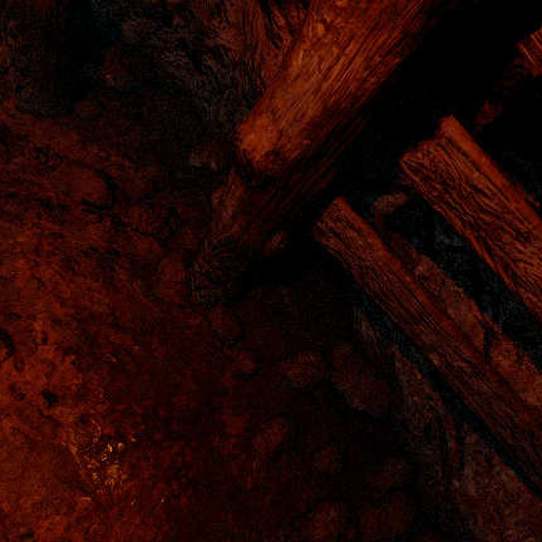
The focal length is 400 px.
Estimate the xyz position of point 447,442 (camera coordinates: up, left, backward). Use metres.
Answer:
(-1.04, -1.06, -2.32)

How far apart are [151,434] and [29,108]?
2.11 meters

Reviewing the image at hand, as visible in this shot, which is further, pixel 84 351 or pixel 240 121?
pixel 240 121

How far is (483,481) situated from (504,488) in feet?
0.38

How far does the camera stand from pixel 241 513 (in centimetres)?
196

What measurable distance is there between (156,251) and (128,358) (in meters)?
0.71

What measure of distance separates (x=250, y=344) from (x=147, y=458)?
877 millimetres

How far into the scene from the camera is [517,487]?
1992 mm

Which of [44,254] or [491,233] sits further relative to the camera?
[44,254]

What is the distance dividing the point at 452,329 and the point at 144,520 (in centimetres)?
160

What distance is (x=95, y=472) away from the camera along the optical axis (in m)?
1.71

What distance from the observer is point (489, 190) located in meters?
1.33

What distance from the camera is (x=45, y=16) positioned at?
210cm

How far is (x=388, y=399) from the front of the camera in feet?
7.91

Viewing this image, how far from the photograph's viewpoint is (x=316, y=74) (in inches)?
45.7

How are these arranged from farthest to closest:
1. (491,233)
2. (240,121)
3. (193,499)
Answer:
(240,121)
(193,499)
(491,233)

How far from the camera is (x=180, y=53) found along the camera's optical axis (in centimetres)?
294

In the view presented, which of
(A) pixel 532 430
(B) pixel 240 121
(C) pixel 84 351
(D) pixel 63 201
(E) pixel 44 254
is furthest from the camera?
(B) pixel 240 121

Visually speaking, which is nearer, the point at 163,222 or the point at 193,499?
the point at 193,499

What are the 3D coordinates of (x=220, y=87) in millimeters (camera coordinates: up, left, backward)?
(1218, 344, -2851)

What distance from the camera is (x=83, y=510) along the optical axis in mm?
1626

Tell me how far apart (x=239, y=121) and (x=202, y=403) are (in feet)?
5.85

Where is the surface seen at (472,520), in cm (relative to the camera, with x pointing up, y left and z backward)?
(-141, -114, -213)
